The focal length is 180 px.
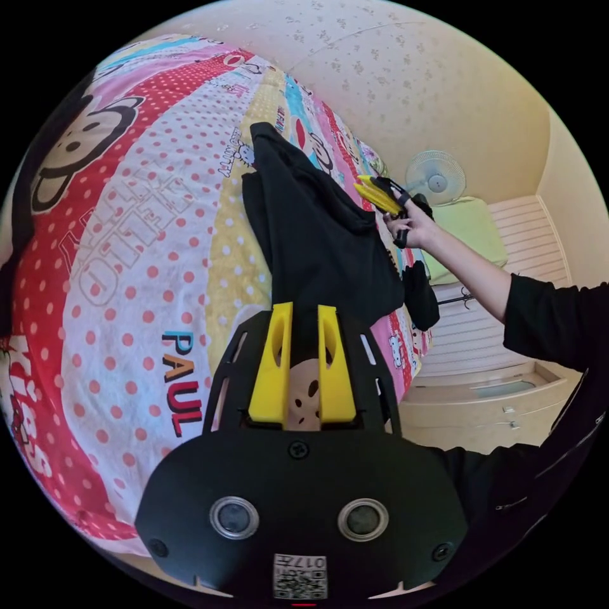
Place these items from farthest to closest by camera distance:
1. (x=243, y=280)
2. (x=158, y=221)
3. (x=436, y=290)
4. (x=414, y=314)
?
(x=436, y=290), (x=414, y=314), (x=243, y=280), (x=158, y=221)

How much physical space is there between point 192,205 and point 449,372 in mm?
3167

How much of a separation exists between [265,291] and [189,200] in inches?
4.77

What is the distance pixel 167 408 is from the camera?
9.4 cm

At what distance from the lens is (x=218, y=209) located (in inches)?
6.02

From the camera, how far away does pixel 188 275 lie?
0.127 m

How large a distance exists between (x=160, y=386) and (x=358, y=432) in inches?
5.08

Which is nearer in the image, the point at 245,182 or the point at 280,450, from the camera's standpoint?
the point at 280,450

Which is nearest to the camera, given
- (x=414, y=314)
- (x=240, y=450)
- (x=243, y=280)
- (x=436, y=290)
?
(x=240, y=450)

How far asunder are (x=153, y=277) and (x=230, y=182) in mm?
141

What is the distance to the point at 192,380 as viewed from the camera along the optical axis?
0.114 meters

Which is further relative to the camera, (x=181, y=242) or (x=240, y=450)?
(x=181, y=242)

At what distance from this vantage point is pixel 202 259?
13.8 cm

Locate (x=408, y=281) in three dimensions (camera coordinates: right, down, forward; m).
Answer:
(0.479, -0.139, 0.756)

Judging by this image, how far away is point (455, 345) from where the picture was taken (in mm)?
2025

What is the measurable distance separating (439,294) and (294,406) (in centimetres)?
270.5

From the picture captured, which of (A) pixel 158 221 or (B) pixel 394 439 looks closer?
(B) pixel 394 439

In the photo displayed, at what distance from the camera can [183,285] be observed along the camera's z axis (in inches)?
4.85

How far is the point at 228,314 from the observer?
14.9cm

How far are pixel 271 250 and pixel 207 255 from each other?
0.071 meters

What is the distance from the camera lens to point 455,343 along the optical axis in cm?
202.9

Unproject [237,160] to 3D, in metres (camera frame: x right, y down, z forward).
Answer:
(-0.090, -0.197, 0.175)

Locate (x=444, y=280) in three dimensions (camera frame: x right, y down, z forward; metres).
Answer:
(1.808, -0.403, 1.916)
